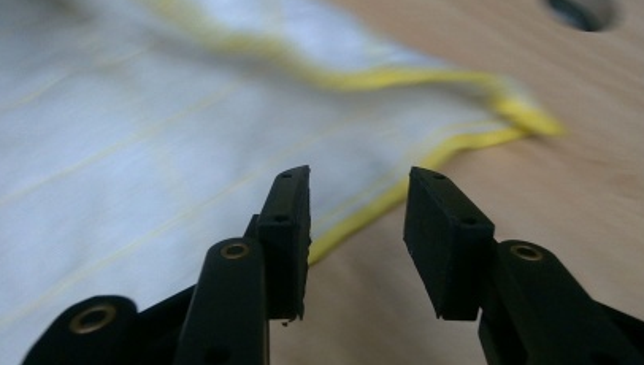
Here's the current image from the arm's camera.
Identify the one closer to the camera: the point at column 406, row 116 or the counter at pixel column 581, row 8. point at column 406, row 116
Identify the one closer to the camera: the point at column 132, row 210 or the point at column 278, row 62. point at column 132, row 210
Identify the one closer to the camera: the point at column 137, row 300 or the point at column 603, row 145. point at column 137, row 300
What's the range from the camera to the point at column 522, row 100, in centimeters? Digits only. 18.0
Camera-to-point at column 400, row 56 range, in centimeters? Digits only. 18.4
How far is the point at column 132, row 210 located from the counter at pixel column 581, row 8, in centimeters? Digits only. 29.6
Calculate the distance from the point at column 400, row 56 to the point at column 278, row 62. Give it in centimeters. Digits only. 6.5
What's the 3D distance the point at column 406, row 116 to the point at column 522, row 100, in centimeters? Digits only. 6.5
